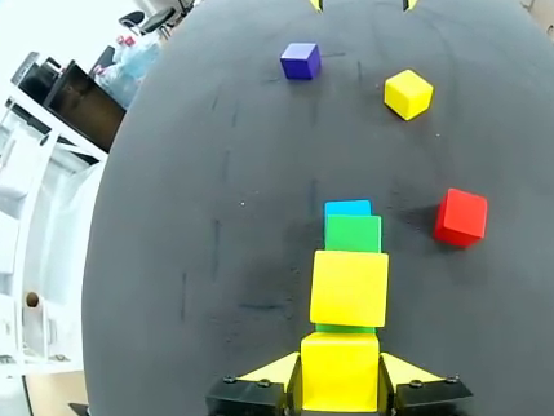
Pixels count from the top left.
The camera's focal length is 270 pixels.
From the viewpoint of this photo, the surface at x=389, y=25 is 11.1 inches away.
Depth comparison of the surface at x=484, y=339 and the surface at x=243, y=96: the farther is the surface at x=243, y=96.
Depth-wise, the surface at x=497, y=69 exceeds the surface at x=366, y=384 by 5.0 inches.
The 3D distance between the surface at x=257, y=113 and the surface at x=243, y=96 comes to 1.5 inches.
The scene depth at the surface at x=257, y=113 is 10.8 inches.
As the crow flies, the surface at x=389, y=25 to the surface at x=484, y=339 is 14.8 inches.
Looking through the camera, the surface at x=397, y=173 is about 8.1 inches away.
